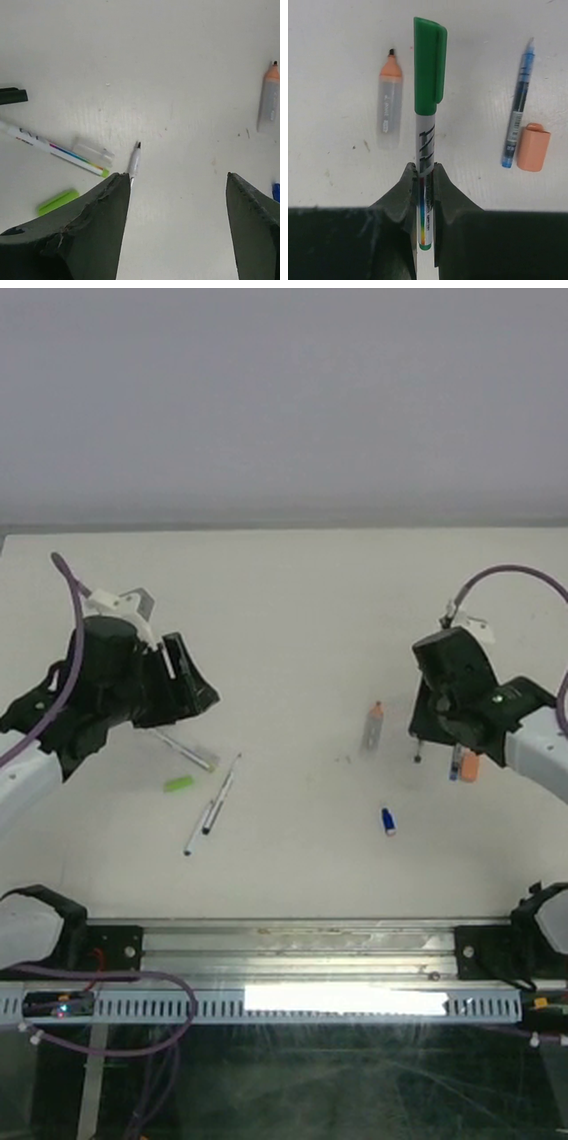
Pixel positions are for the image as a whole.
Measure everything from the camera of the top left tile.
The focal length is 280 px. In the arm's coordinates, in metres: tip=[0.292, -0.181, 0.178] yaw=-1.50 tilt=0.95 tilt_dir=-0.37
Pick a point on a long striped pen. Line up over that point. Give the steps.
Long striped pen: at (41, 143)
Spot straight below the gripper: (98, 155)
Offset right in the picture ≈ -0.054 m
Offset up in the picture ≈ 0.013 m
Picture right, in the arm's axes = (cos(yaw), sin(yaw)) = (cos(-1.50), sin(-1.50)) = (0.071, -0.997)
Picture up, in the arm's axes = (-sin(yaw), cos(yaw)) = (0.997, 0.071)
Move = offset right · picture right + offset up · picture up = -0.054 · (0.071, -0.997) + 0.013 · (0.997, 0.071) = (0.009, 0.055) m
Target = tip + move = (0.292, -0.181) + (0.009, 0.055) = (0.301, -0.126) m
Length of the move = √(0.009² + 0.055²) = 0.056 m
Already lined up (within 0.02 m)? 0.056 ≥ 0.02, so no
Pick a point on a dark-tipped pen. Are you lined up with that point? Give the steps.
Dark-tipped pen: at (134, 161)
Spot straight below the gripper: (98, 155)
Offset right in the picture ≈ 0.038 m
Offset up in the picture ≈ -0.009 m
Picture right, in the arm's axes = (cos(yaw), sin(yaw)) = (cos(-1.50), sin(-1.50)) = (0.071, -0.997)
Picture up, in the arm's axes = (-sin(yaw), cos(yaw)) = (0.997, 0.071)
Move = offset right · picture right + offset up · picture up = 0.038 · (0.071, -0.997) + (-0.009) · (0.997, 0.071) = (-0.006, -0.039) m
Target = tip + move = (0.292, -0.181) + (-0.006, -0.039) = (0.286, -0.220) m
Length of the move = √((-0.006)² + (-0.039)²) = 0.039 m
Lined up (within 0.02 m)? 0.039 ≥ 0.02, so no
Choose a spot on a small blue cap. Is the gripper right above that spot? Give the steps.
Small blue cap: at (278, 193)
Spot straight below the gripper: (98, 155)
Offset right in the picture ≈ 0.262 m
Offset up in the picture ≈ -0.067 m
Picture right, in the arm's axes = (cos(yaw), sin(yaw)) = (cos(-1.50), sin(-1.50)) = (0.071, -0.997)
Picture up, in the arm's axes = (-sin(yaw), cos(yaw)) = (0.997, 0.071)
Move = offset right · picture right + offset up · picture up = 0.262 · (0.071, -0.997) + (-0.067) · (0.997, 0.071) = (-0.048, -0.266) m
Target = tip + move = (0.292, -0.181) + (-0.048, -0.266) = (0.244, -0.447) m
Length of the move = √((-0.048)² + (-0.266)²) = 0.270 m
Lined up (within 0.02 m)? 0.270 ≥ 0.02, so no
